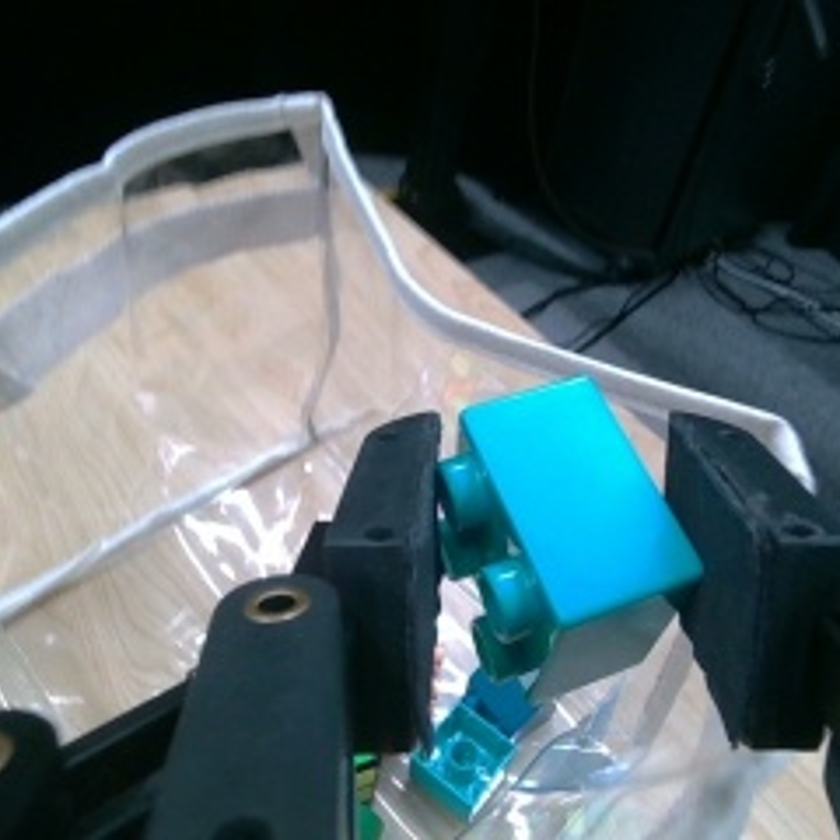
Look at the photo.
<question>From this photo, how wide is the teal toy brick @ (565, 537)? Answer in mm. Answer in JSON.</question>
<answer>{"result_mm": 29}</answer>
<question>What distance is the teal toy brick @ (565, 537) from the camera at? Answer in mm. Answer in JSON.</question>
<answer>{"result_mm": 90}</answer>
